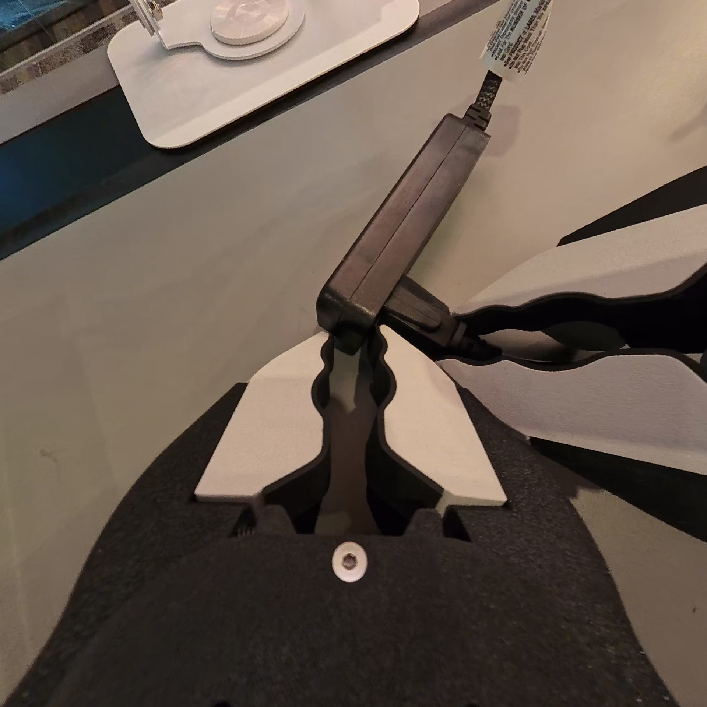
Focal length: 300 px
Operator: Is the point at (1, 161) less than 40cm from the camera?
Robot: yes
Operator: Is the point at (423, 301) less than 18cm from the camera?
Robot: yes
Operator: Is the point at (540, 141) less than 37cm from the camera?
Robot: yes
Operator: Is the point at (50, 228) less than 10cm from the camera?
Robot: no
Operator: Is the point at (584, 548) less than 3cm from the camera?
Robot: no
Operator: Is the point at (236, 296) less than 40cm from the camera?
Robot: yes
